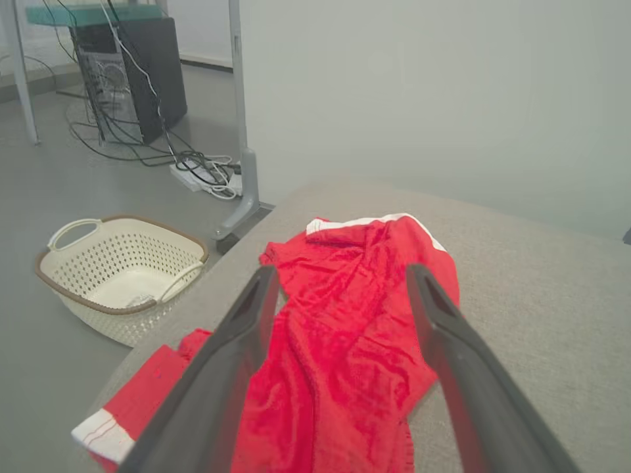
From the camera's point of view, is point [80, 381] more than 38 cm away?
yes
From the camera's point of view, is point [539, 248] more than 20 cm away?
yes
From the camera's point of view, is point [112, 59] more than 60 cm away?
yes
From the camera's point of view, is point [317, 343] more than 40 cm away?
no
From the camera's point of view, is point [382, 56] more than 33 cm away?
yes
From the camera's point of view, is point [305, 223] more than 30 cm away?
yes
